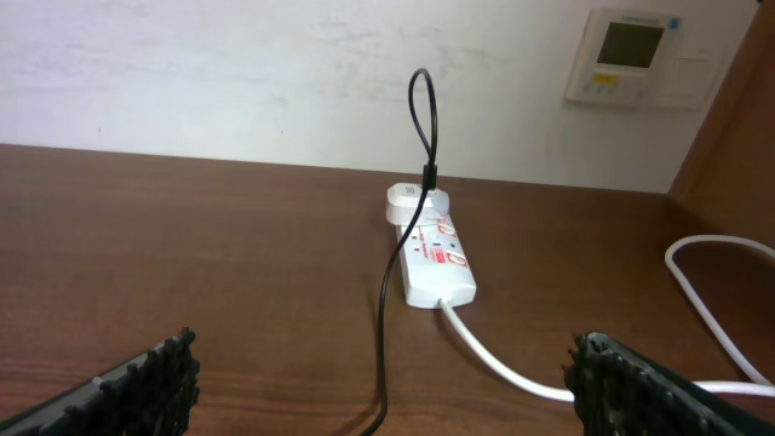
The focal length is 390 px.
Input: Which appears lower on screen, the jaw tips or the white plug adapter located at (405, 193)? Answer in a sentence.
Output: The jaw tips are lower in the image.
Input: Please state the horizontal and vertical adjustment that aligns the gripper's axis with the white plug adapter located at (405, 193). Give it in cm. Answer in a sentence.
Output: It's 2.1 centimeters to the right and 8.5 centimeters down.
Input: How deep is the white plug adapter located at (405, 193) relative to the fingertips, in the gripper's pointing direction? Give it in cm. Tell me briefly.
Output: Roughly 33.4 centimeters.
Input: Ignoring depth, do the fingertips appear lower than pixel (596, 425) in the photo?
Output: No.
